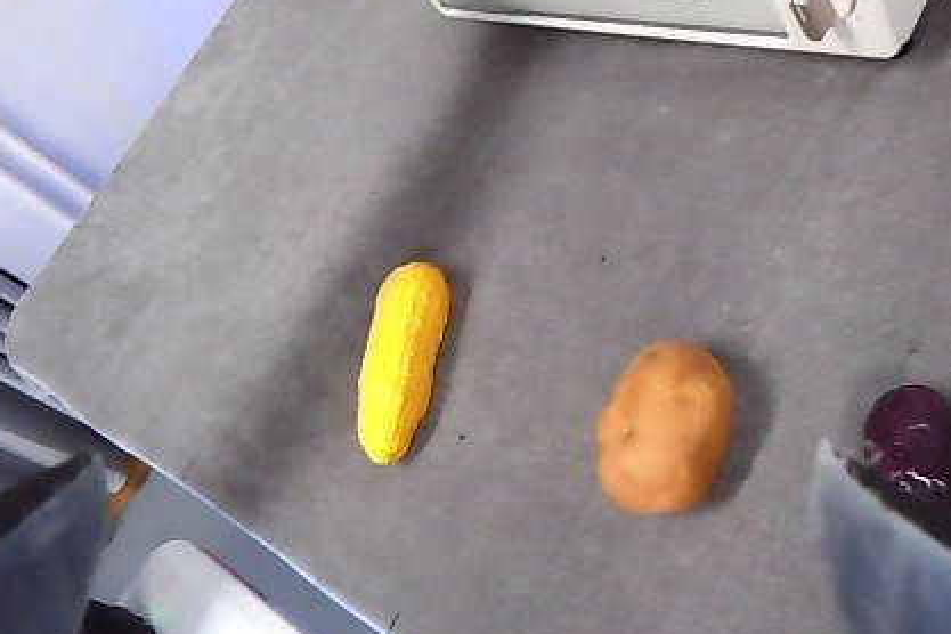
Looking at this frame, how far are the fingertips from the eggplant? approx. 37.3 cm
